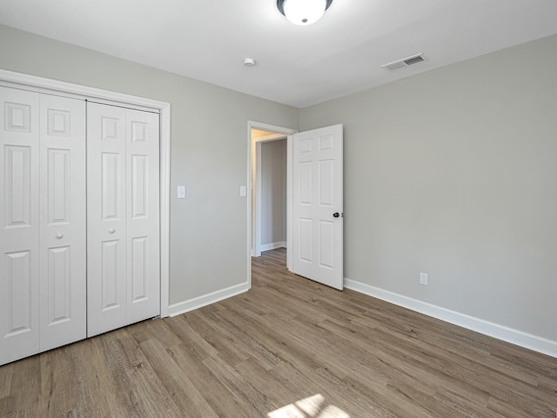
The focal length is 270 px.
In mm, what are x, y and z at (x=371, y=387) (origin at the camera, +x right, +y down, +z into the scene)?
(608, 1177, 1798)

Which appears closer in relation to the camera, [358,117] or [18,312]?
[18,312]

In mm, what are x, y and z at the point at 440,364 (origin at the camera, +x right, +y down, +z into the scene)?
(1201, 1156, 2044)

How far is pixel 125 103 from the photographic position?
2382 mm

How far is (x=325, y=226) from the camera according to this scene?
3.60 meters

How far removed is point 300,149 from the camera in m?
3.84

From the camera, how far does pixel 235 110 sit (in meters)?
3.18

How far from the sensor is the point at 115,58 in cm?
231

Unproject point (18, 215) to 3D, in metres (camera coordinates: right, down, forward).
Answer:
(-1.94, 0.05, 1.91)

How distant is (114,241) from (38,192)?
2.20 feet

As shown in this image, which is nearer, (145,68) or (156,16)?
(156,16)

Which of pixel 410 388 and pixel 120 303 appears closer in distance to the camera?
pixel 410 388

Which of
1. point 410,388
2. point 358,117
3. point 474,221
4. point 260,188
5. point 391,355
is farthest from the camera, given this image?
point 260,188

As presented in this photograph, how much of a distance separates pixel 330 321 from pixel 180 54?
284 centimetres

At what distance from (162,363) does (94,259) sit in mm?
1062

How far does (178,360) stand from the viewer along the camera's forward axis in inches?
79.2

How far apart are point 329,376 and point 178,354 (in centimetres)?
116

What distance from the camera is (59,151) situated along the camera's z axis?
206cm

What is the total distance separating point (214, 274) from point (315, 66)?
2445mm

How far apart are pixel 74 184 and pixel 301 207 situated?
2678 mm

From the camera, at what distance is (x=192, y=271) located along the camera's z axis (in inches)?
113

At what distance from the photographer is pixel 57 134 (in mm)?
2043

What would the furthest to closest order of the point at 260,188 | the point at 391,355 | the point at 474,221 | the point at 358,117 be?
1. the point at 260,188
2. the point at 358,117
3. the point at 474,221
4. the point at 391,355
